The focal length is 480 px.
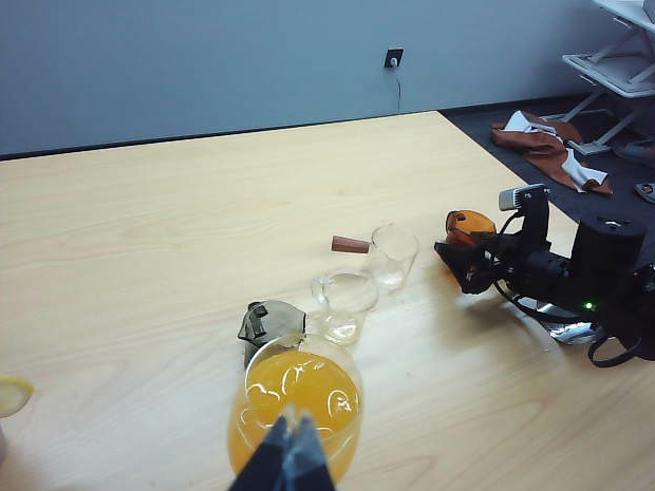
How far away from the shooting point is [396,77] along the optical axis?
8.113 feet

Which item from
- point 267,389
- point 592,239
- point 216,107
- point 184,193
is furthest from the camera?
point 216,107

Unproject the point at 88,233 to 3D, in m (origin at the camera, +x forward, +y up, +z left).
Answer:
(0.585, 0.014, 0.287)

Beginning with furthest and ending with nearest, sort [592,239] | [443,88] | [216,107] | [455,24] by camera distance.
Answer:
1. [443,88]
2. [455,24]
3. [216,107]
4. [592,239]

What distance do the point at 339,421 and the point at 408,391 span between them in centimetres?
25.2

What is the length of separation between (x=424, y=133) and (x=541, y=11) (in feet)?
7.55

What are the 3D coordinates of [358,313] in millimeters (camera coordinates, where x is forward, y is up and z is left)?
(560, -79, -37)

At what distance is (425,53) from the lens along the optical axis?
2.47m

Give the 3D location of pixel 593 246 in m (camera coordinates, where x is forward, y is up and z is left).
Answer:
(0.475, -0.001, -0.265)

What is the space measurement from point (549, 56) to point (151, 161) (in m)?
2.99

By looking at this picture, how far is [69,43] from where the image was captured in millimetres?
1631

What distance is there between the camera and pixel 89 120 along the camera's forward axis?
185.1cm

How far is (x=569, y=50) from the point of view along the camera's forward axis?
302.8 cm

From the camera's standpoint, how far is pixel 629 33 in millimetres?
2782

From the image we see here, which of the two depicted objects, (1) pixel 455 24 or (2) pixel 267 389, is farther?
(1) pixel 455 24

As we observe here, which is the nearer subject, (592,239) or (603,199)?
(592,239)

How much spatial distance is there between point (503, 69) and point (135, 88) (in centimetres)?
209.3

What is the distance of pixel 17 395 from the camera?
33.3cm

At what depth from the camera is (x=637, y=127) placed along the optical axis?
303.1 centimetres

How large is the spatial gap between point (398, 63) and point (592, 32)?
58.26 inches

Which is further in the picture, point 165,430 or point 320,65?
point 320,65

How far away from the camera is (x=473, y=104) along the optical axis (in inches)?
115.33

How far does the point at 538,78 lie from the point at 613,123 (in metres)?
0.66
